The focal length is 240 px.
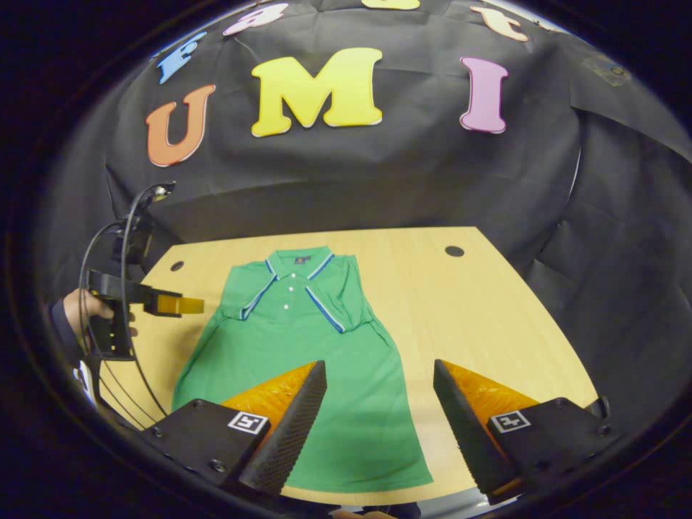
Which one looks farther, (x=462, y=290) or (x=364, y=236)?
(x=364, y=236)

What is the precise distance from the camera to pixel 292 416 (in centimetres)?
7.9

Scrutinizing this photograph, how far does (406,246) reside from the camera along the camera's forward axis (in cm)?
62.5

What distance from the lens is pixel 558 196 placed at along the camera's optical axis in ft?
1.705

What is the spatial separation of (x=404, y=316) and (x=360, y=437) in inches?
10.26

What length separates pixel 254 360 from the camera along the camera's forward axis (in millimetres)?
337

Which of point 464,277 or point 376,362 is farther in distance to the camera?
point 464,277

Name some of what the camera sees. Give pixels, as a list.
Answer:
- hem (363, 481)

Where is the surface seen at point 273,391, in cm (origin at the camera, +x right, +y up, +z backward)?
(-4.2, -7.9, -10.1)

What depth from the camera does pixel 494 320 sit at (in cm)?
36.7

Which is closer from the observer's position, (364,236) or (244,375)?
(244,375)

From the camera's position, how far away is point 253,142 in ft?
1.712

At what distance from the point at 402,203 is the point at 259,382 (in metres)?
0.619

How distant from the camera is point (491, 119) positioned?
1.404 ft

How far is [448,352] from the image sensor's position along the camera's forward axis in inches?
12.85

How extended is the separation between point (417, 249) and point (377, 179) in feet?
0.805

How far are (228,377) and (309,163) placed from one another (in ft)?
1.912

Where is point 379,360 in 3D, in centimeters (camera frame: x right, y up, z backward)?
(4.9, -18.1, -33.3)
